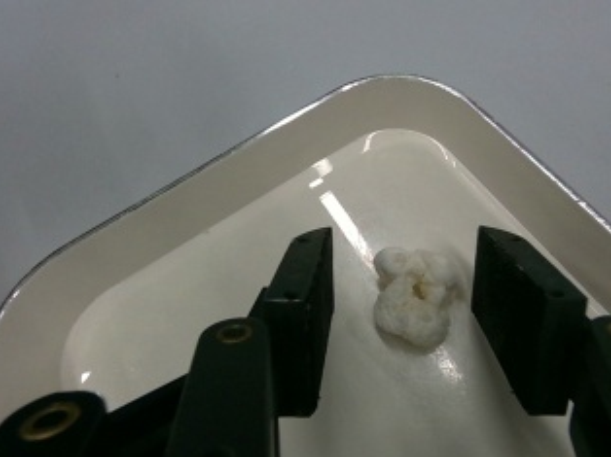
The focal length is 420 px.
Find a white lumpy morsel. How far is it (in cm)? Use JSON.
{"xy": [417, 273], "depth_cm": 10.7}
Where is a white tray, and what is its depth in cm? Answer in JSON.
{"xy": [392, 164], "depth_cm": 13.9}
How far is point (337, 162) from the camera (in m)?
0.14
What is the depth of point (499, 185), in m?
0.12
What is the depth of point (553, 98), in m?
0.15
